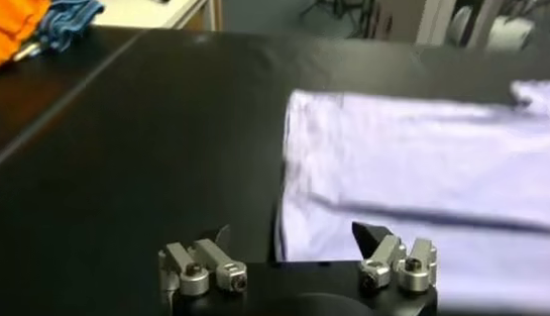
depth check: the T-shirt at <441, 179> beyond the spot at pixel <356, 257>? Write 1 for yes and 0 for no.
1
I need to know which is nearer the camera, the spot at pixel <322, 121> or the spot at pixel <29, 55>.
The spot at pixel <322, 121>.
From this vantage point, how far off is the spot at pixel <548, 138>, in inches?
Approximately 16.3 inches.
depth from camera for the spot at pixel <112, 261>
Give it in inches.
Approximately 10.8 inches.
